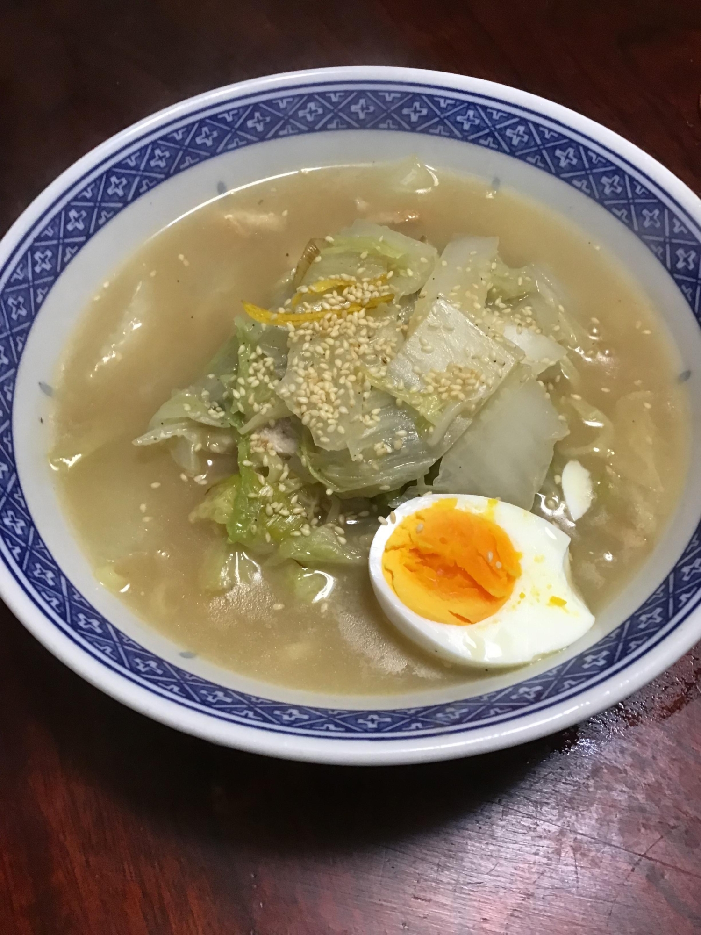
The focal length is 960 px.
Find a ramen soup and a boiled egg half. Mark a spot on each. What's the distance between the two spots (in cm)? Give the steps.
Ramen soup: pixel (354, 411), depth ≈ 23.7 cm
Boiled egg half: pixel (477, 579), depth ≈ 22.2 cm
Difference across the image ≈ 4.9 cm
Depth difference = 23.7 - 22.2 = 1.5 cm
Distance = √(difference across the image² + depth difference²) = √(4.9² + 1.5²) = 5.1 cm
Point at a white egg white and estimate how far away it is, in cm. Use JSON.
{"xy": [518, 611], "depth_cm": 22.0}
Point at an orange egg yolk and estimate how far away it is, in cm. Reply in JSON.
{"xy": [450, 564], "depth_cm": 22.5}
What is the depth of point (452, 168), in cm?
29.4
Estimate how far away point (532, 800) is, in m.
0.22
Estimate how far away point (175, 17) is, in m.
0.33
